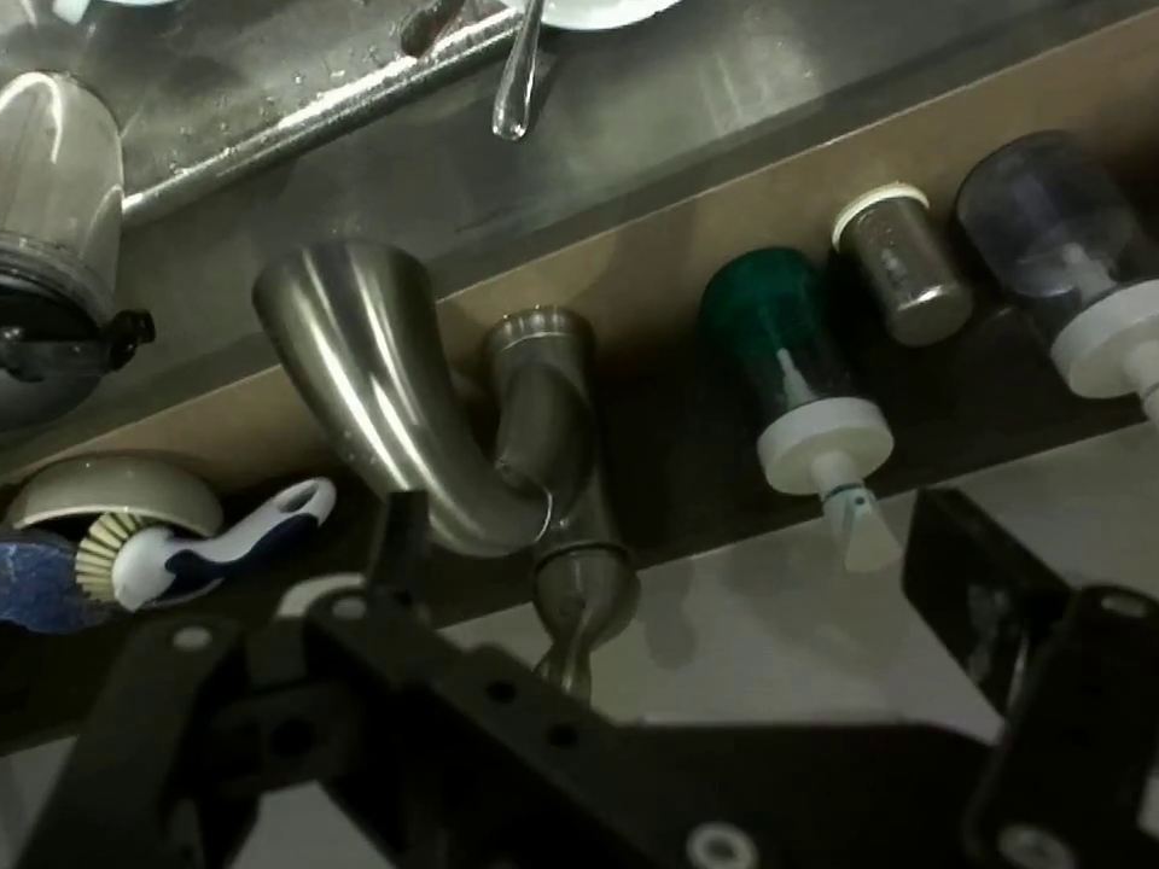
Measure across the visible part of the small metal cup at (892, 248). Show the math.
Real span: about 8.1 cm
Opposite edges: (866, 194), (937, 341)
Span in pixels = sqrt((937 - 866)^2 + (341 - 194)^2) = 163 px
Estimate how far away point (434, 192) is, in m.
0.508
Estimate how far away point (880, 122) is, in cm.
39.8
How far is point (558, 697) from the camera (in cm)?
9.1
